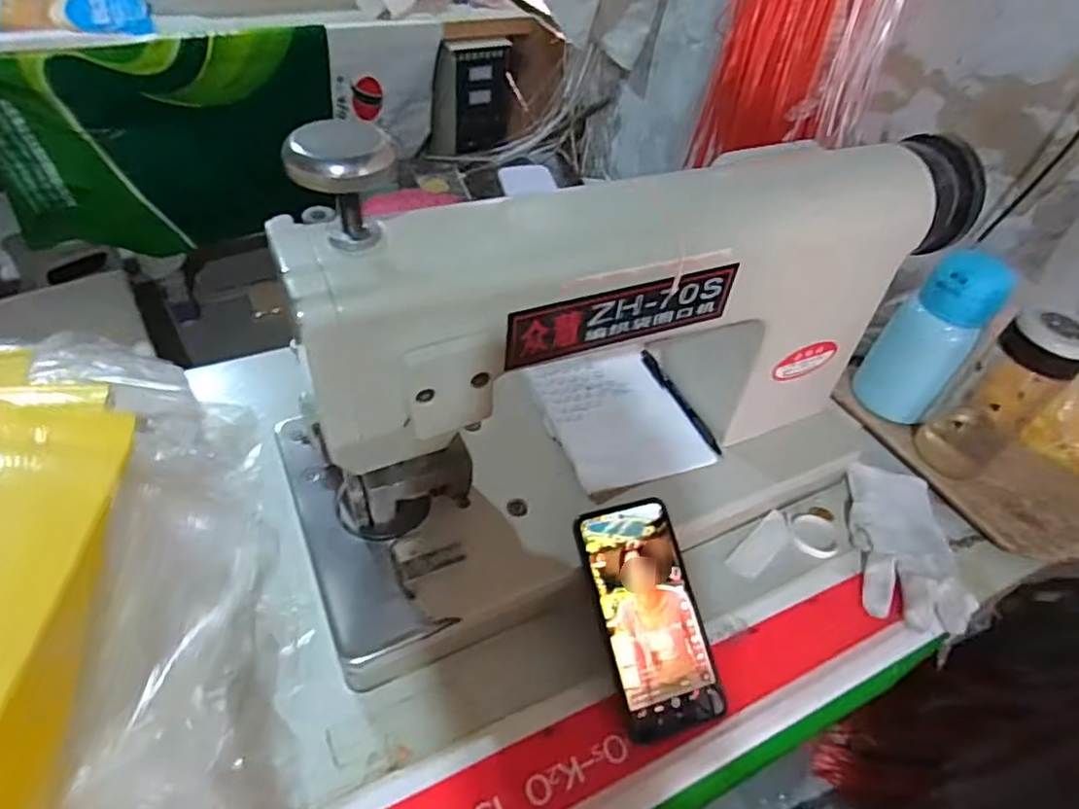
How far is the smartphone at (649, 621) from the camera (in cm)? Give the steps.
Opposite edges: (618, 505), (681, 731)
Real span parallel to the image plane ≈ 17.6 cm
Span in the image = sqrt((681 - 618)^2 + (731 - 505)^2) = 235 px
Focal length ≈ 640 px
Distance = focal length * real span / span in the image = 640 * 17.6 / 235 = 47.9 cm
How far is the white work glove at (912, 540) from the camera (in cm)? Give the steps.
Opposite edges: (860, 461), (936, 633)
Real span parallel to the image plane ≈ 17.1 cm
Span in the image = sqrt((936 - 860)^2 + (633 - 461)^2) = 188 px
Distance = focal length * real span / span in the image = 640 * 17.1 / 188 = 58.2 cm
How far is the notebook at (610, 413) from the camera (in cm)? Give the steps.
Opposite edges: (524, 373), (718, 460)
Real span parallel to the image plane ≈ 19.8 cm
Span in the image = sqrt((718 - 524)^2 + (460 - 373)^2) = 213 px
Distance = focal length * real span / span in the image = 640 * 19.8 / 213 = 59.5 cm
